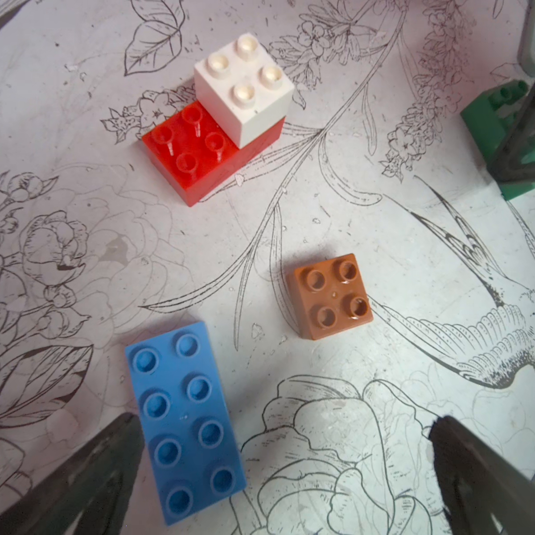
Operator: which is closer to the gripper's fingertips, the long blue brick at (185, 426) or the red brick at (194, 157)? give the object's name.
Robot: long blue brick
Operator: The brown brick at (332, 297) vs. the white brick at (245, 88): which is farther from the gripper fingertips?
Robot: white brick
